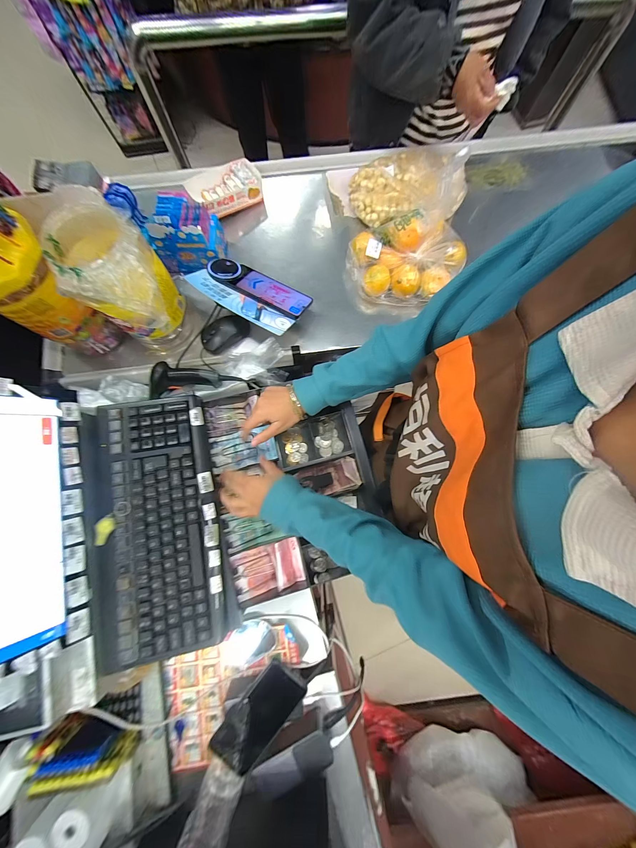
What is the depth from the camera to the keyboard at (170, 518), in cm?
43.2
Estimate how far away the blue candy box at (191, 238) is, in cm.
61.5
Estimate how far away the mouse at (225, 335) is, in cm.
61.5
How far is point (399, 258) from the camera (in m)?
0.56
